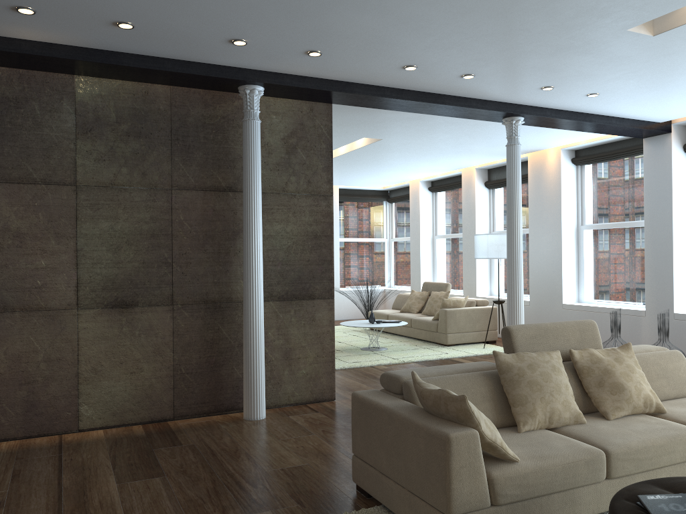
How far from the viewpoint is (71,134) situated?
481 centimetres

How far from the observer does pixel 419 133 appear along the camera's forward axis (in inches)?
302

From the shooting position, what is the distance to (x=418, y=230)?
12490 millimetres

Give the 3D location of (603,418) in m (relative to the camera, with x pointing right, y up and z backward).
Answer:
(1.58, -0.99, -3.62)

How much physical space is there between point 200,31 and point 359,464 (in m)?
3.08

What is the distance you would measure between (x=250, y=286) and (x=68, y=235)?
4.97 feet

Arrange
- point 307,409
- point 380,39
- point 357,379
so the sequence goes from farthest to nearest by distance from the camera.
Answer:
point 357,379 > point 307,409 > point 380,39

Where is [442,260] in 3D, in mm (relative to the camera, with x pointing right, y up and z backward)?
(2057, -76, -12282)

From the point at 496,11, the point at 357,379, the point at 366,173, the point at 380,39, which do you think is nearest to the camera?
the point at 496,11

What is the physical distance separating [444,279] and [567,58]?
769cm

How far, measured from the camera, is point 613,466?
10.2 feet

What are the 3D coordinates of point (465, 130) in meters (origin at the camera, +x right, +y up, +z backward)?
(1.55, 1.61, -7.51)

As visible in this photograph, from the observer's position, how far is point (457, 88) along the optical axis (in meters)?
5.64

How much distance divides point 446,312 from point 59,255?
5.88m

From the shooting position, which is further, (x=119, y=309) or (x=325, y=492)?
(x=119, y=309)

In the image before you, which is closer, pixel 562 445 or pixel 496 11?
pixel 562 445

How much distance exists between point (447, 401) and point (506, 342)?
1.12 meters

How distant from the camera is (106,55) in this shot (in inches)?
178

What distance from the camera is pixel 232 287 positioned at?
5.37 meters

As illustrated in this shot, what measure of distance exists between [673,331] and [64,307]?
6.80 meters

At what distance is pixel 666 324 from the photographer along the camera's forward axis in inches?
291

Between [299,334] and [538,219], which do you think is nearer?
[299,334]

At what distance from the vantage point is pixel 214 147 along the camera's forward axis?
5.31 m
